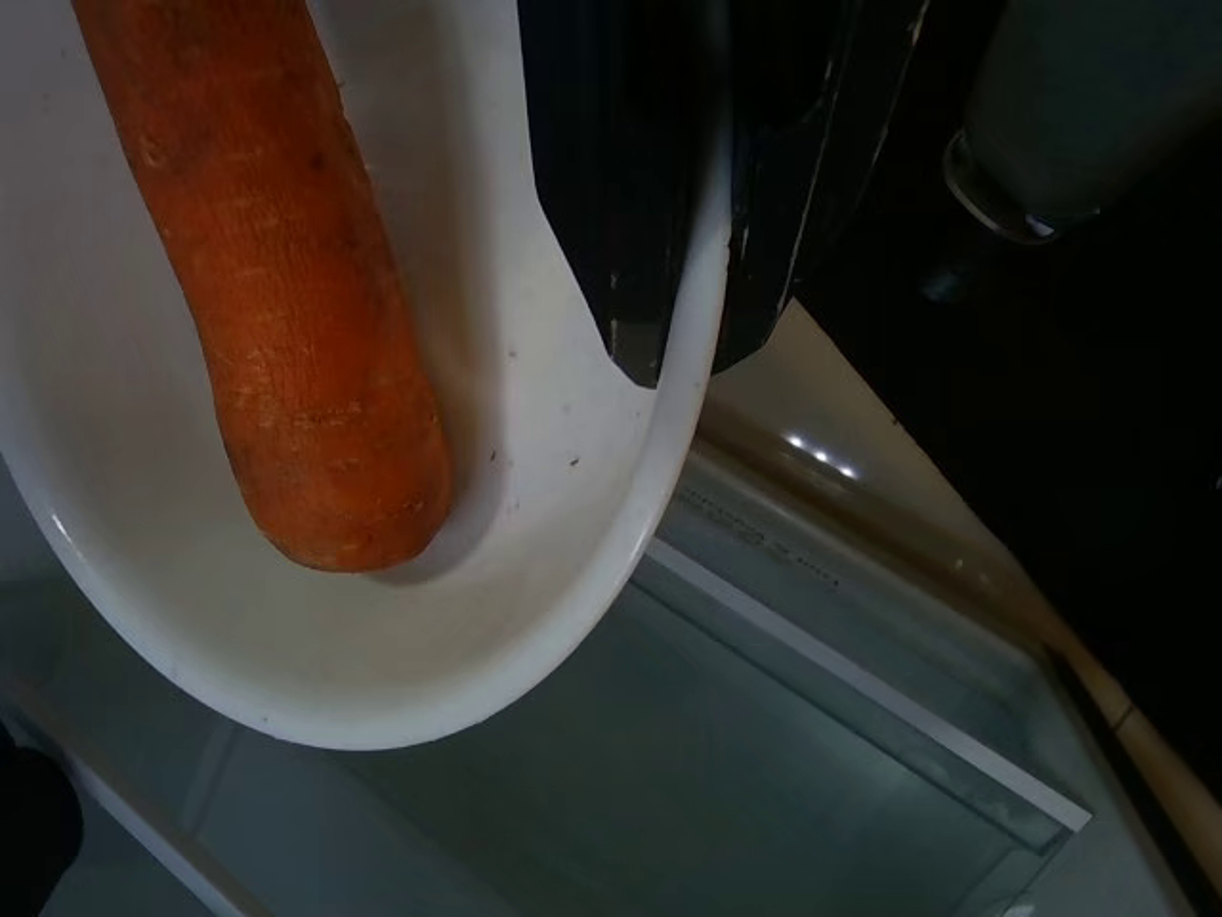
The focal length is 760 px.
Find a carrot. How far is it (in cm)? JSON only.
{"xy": [218, 86], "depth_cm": 11.5}
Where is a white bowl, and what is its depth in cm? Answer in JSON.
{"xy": [545, 488], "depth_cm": 13.7}
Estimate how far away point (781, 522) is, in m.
0.599
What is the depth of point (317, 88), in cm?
12.4
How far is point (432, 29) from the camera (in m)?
0.141
